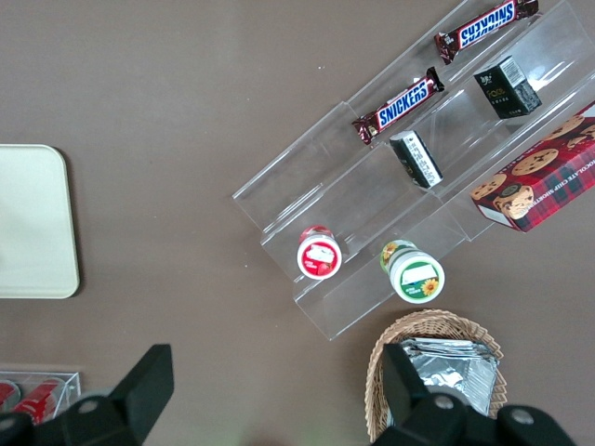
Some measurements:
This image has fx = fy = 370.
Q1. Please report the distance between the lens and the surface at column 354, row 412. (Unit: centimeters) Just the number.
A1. 67.1

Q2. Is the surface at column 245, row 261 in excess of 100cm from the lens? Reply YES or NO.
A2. NO

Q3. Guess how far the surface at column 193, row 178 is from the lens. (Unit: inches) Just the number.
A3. 23.3

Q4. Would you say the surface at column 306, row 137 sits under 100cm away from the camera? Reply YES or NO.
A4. YES

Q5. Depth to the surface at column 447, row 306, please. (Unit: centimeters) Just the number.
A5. 63.6

